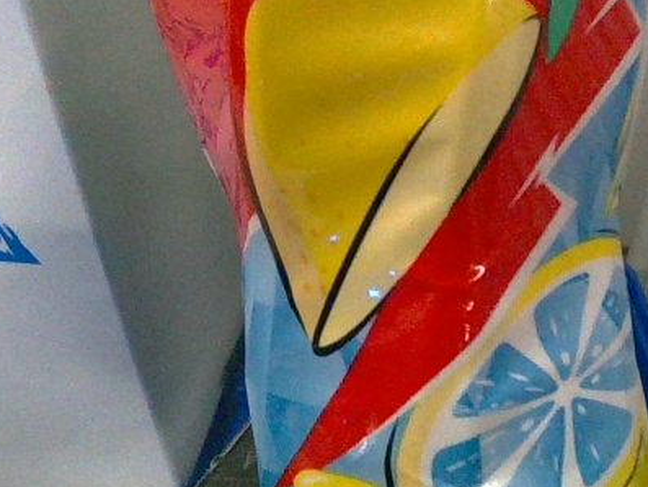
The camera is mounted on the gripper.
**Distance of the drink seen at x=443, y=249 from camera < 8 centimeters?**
Yes.

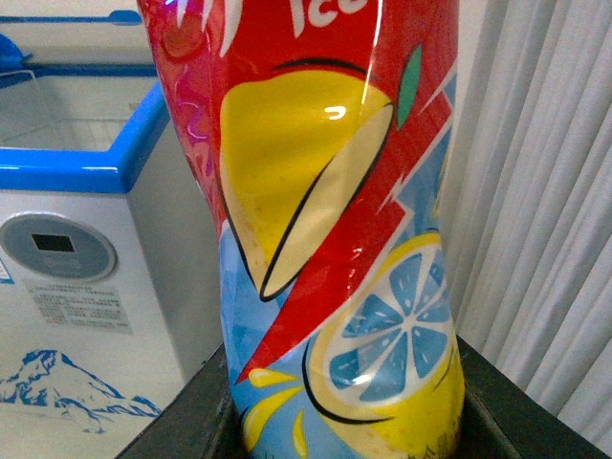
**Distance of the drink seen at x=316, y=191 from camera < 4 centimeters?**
No.

